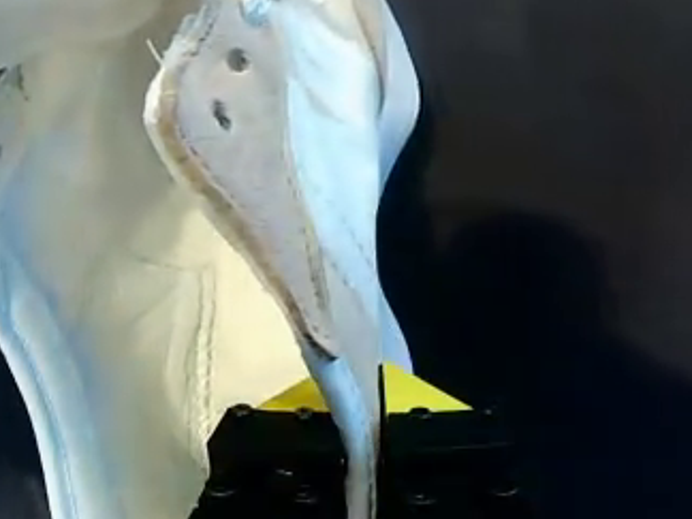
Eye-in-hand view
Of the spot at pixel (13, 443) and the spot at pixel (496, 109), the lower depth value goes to the spot at pixel (496, 109).
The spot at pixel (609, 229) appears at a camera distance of 17.3 centimeters.
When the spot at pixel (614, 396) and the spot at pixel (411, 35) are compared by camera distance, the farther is the spot at pixel (411, 35).
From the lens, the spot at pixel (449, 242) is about 19.1 centimeters away.
